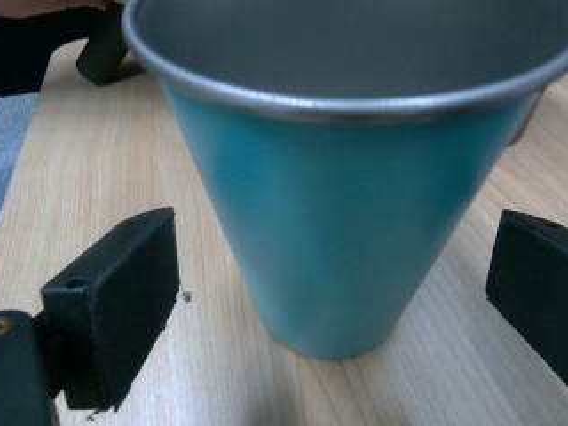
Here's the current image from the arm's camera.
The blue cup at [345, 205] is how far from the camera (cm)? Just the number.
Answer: 6.6
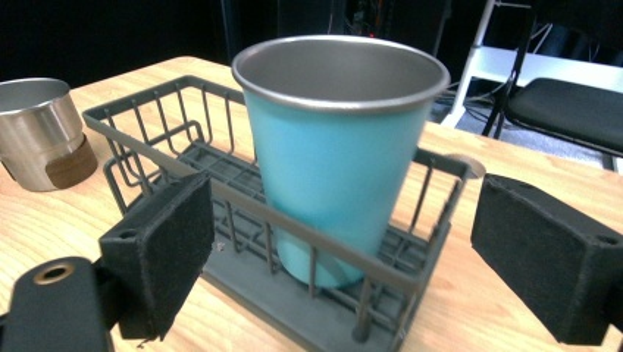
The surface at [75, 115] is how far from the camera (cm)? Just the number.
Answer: 29.2
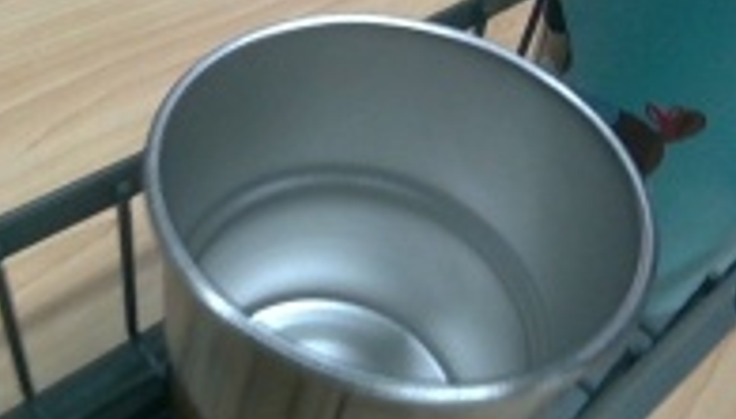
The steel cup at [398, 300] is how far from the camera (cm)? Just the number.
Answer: 20.0
